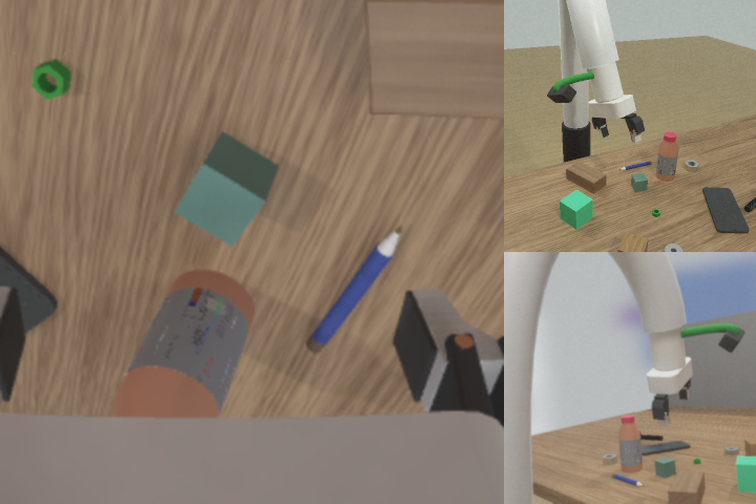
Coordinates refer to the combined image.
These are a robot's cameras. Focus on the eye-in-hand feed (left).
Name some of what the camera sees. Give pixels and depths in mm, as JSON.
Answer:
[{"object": "pen", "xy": [354, 291], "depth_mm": 309}, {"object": "block", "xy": [228, 188], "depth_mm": 265}, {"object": "nut", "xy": [46, 86], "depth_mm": 283}, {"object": "bottle", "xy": [188, 350], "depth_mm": 290}]

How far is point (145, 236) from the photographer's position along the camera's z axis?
0.331 meters

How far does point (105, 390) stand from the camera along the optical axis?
0.424 metres

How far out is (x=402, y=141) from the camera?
0.266m

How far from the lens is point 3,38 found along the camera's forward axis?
0.906 feet

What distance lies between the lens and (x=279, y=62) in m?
0.257

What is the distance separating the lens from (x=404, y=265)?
304mm
